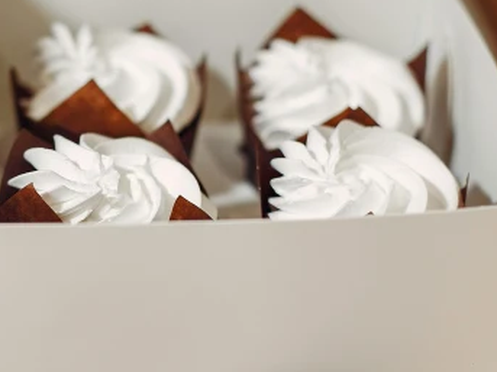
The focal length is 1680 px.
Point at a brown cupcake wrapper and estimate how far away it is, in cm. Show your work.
Position in the image: (39, 209)
Opposite edges: (2, 186), (199, 183)
Size in pixels = √((199 − 2)² + (186 − 183)²) = 197 px
True size ≈ 6.2 cm
Depth = focal length × true size / size in pixels = 1680 × 6.2 / 197 = 52.9 cm
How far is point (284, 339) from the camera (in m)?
0.511
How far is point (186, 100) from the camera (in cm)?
62.1
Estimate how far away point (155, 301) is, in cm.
50.3
